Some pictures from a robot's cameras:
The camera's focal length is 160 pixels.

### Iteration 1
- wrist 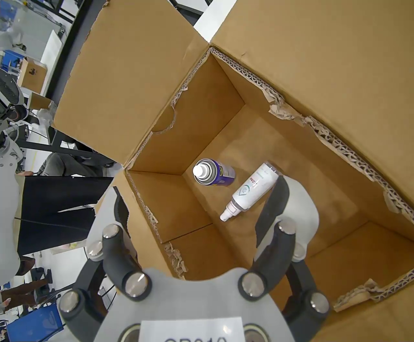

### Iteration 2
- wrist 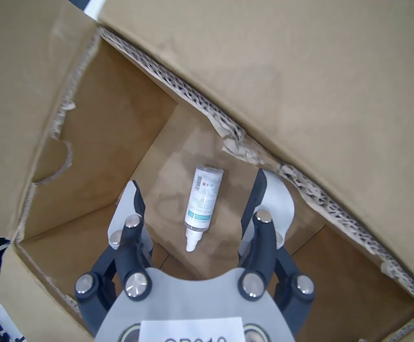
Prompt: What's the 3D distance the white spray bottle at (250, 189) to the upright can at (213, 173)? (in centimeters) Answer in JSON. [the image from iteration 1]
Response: {"value_cm": 7.0}

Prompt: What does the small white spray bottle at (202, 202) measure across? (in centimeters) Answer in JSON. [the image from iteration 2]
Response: {"value_cm": 3.8}

